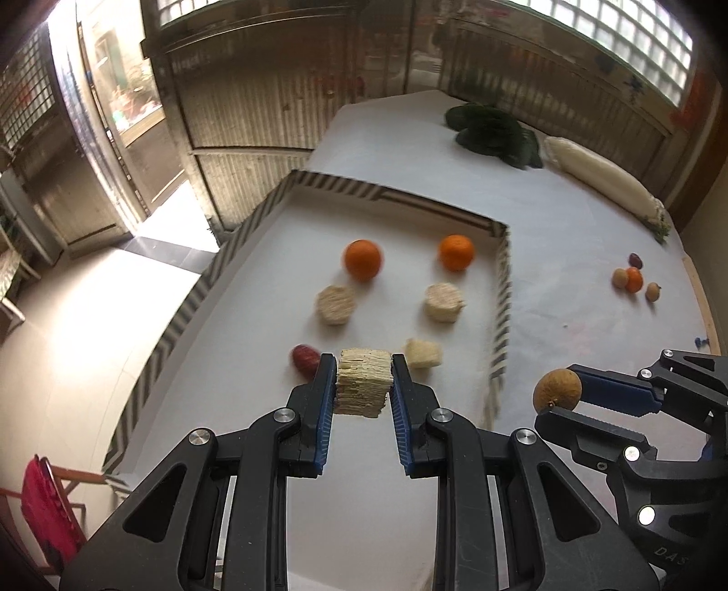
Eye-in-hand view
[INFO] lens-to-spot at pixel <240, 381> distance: 7.2 inches
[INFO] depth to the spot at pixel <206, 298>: 7.9 inches
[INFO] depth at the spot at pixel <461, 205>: 11.6 inches
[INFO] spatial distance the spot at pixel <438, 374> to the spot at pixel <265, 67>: 31.0 inches
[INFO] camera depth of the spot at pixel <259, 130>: 27.4 inches
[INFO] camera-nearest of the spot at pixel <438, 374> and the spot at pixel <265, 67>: The spot at pixel <438, 374>
